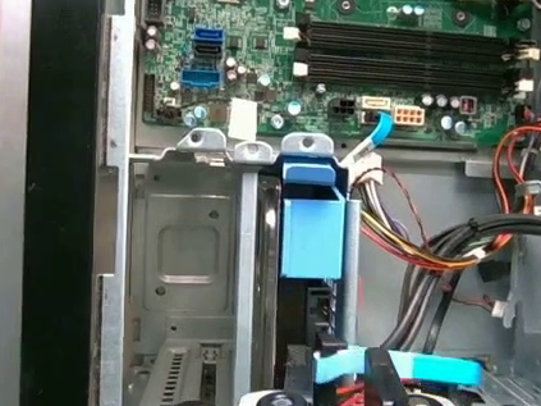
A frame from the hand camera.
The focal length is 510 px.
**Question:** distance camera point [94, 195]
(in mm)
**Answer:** 147 mm

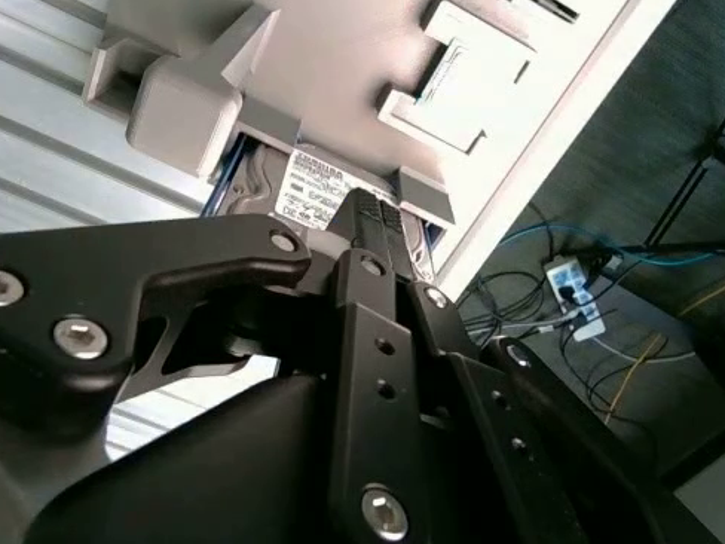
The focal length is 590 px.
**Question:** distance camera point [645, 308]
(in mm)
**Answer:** 1343 mm

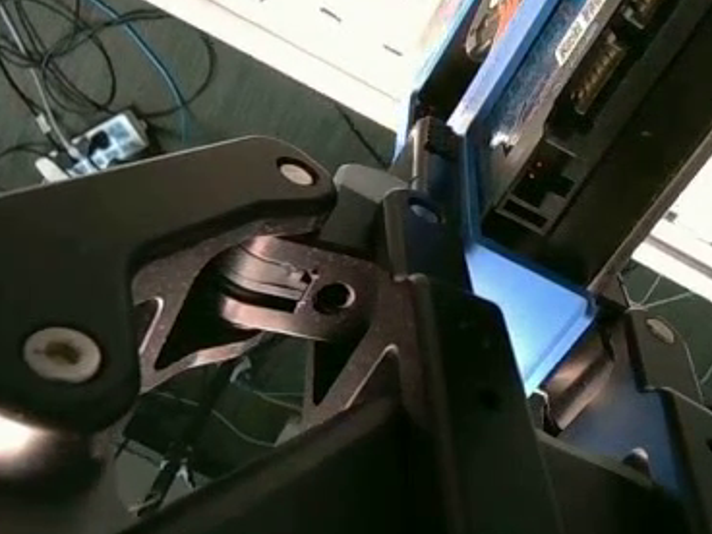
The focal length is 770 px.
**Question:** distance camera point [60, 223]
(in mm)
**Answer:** 84 mm

